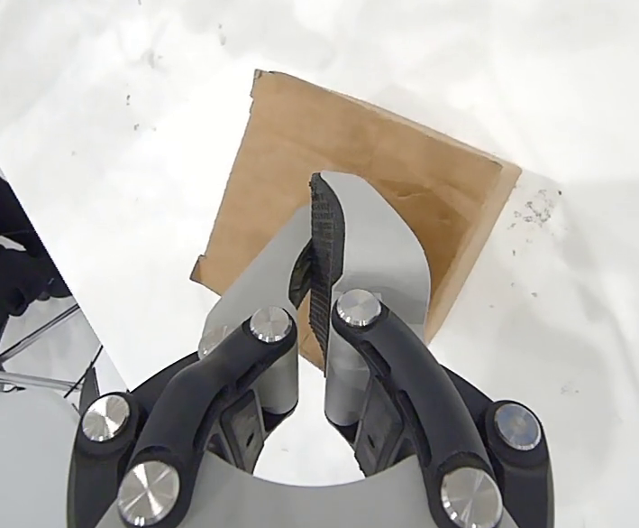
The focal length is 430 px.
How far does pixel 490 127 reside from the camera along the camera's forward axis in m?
0.175

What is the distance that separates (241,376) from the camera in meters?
0.078

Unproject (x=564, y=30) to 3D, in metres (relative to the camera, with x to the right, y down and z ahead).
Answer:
(0.096, -0.091, 0.152)

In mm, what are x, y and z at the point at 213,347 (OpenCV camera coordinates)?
(-20, 15, 85)

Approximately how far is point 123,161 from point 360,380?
27.7cm

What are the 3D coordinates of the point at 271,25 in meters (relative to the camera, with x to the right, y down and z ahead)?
(-0.029, -0.130, 0.220)

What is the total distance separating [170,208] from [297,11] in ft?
0.487

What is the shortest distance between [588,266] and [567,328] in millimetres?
27

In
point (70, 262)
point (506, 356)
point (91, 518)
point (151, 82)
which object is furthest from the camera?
point (70, 262)

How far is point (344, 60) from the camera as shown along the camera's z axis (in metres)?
0.202

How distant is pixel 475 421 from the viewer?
0.251 ft

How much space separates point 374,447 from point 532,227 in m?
0.126

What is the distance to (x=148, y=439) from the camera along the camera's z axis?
0.068 meters

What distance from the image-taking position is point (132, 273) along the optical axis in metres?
0.313

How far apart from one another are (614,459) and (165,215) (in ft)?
0.891

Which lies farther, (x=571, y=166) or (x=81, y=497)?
(x=571, y=166)

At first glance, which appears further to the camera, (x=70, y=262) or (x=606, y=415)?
(x=70, y=262)

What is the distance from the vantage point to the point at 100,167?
316 millimetres

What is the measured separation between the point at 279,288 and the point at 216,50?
0.203 m

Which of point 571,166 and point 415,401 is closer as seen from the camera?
point 415,401

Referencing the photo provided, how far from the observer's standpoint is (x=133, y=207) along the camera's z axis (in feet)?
0.991

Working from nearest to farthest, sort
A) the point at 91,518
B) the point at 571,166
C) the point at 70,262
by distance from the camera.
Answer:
the point at 91,518 → the point at 571,166 → the point at 70,262

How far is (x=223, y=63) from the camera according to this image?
242 mm
